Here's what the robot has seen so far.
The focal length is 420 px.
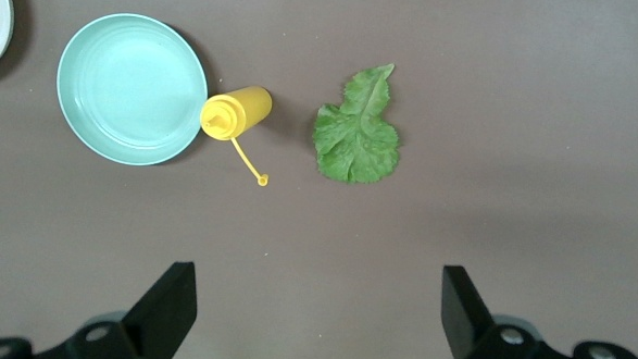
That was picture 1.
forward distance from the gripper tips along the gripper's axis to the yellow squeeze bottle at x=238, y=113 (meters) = 0.267
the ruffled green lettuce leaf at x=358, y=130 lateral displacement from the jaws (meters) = right by 0.025
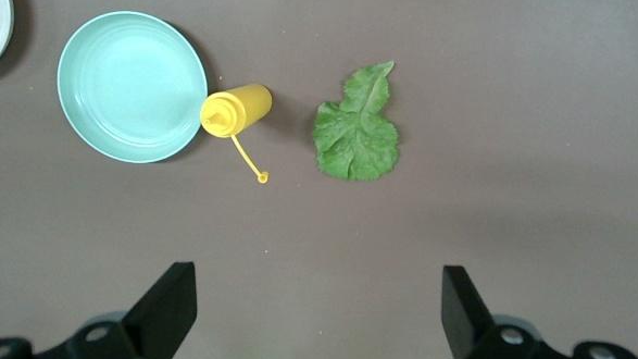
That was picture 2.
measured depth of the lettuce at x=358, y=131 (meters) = 0.563
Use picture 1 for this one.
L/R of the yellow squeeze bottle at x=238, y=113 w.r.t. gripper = left
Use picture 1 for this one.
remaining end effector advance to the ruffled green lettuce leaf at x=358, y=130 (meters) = 0.400
